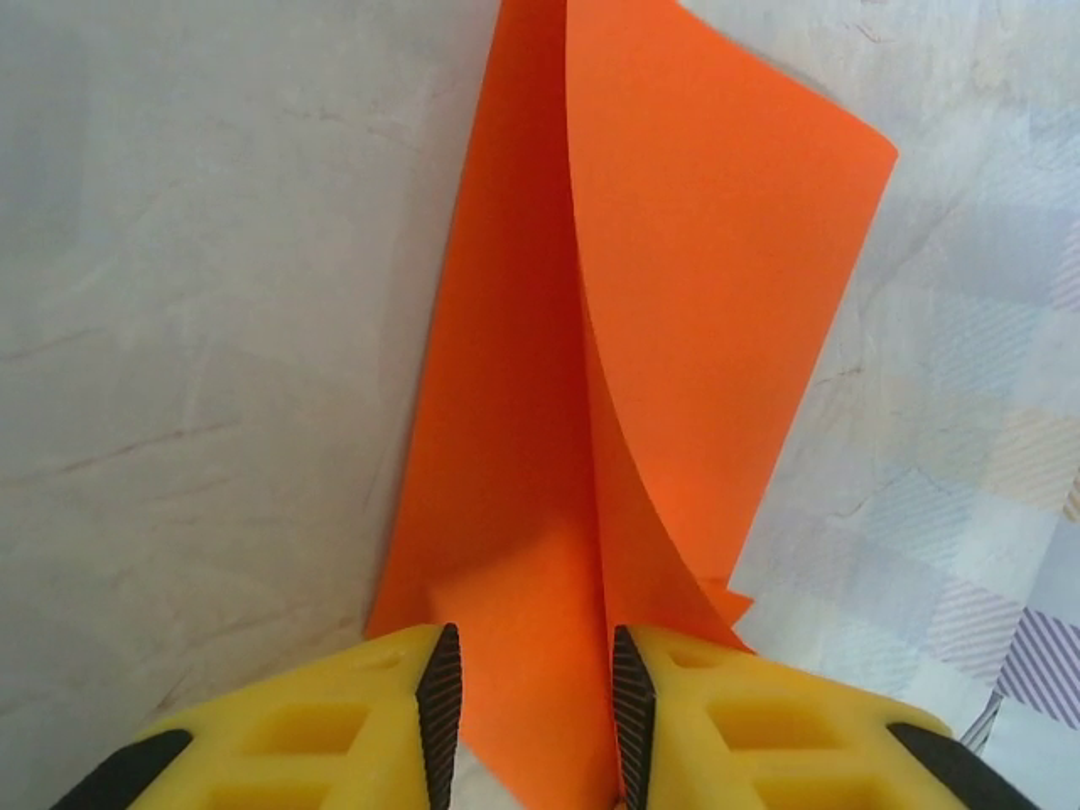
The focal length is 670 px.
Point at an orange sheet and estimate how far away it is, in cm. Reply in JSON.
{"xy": [665, 203], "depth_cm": 10.7}
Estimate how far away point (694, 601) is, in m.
0.095
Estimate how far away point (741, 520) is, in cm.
15.3
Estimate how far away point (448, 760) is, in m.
0.085
